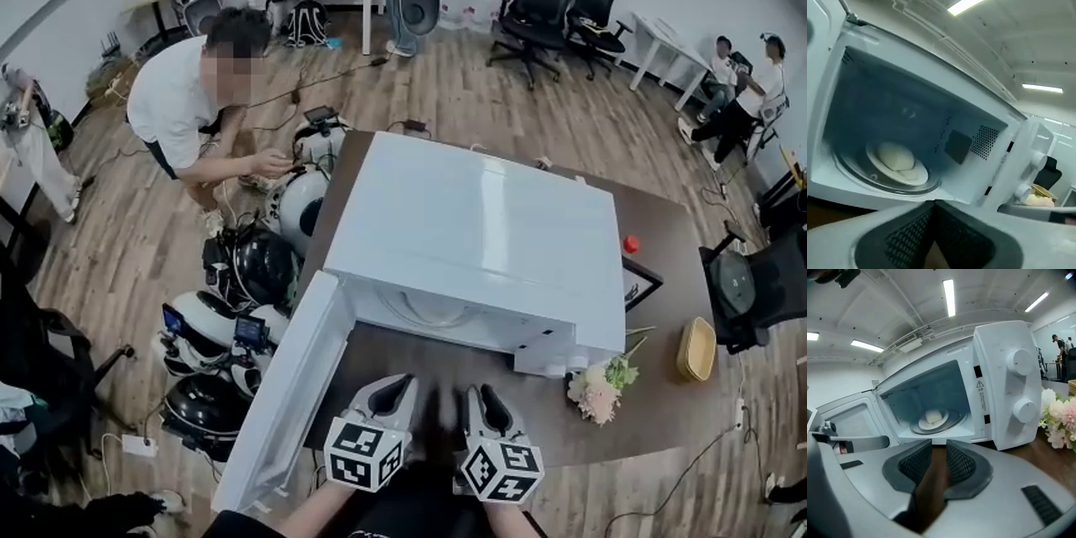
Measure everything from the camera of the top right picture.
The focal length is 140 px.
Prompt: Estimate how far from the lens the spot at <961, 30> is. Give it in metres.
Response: 2.98

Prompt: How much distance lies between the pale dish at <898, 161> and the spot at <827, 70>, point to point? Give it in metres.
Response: 0.19

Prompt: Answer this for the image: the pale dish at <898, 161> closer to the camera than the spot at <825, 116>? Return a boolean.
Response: false

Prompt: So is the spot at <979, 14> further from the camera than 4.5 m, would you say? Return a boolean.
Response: false

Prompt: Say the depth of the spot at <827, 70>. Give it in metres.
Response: 0.12

